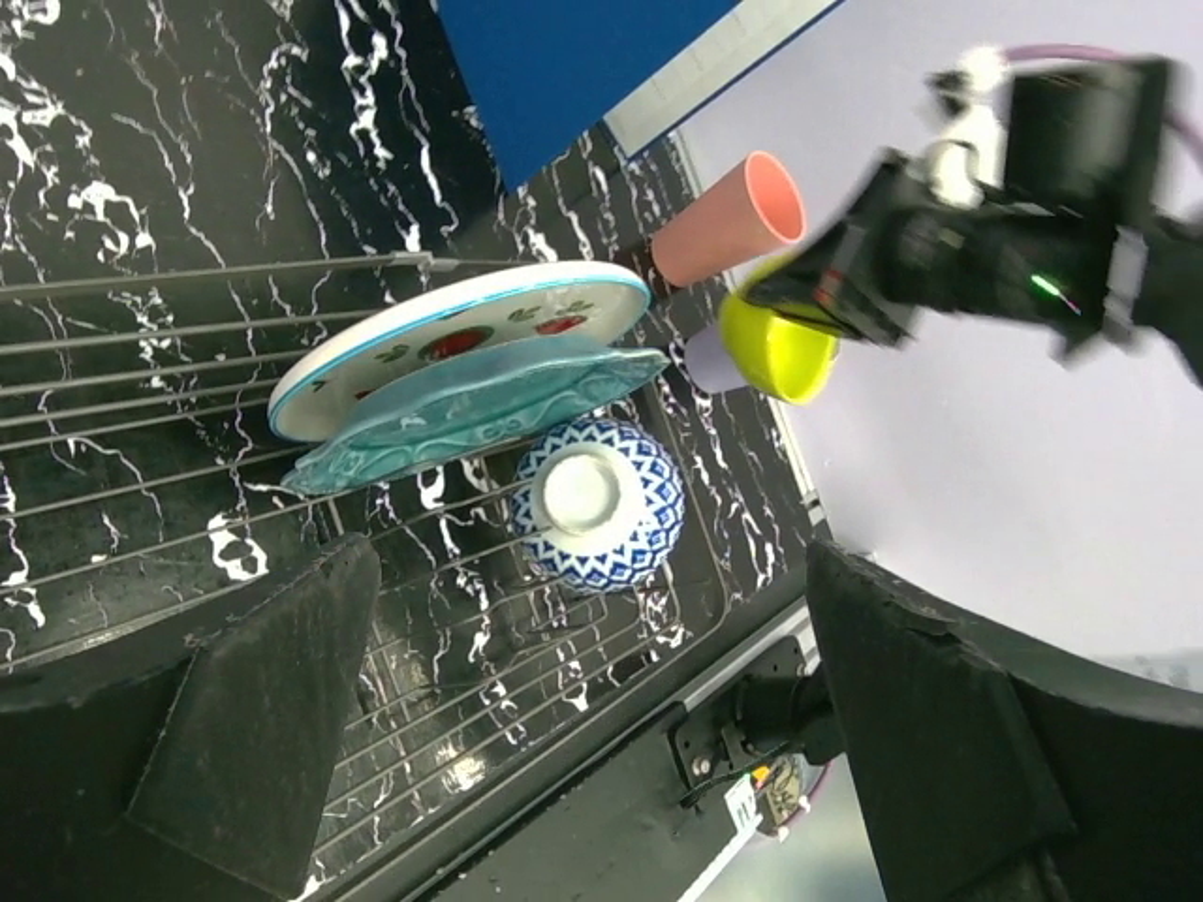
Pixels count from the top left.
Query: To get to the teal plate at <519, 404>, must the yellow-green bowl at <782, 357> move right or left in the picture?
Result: left
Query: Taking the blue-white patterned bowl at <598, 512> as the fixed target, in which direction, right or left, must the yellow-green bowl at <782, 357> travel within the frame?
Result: left
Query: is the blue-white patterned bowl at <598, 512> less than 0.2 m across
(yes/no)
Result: Yes
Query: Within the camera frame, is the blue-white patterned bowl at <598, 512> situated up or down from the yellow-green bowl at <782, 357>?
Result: down
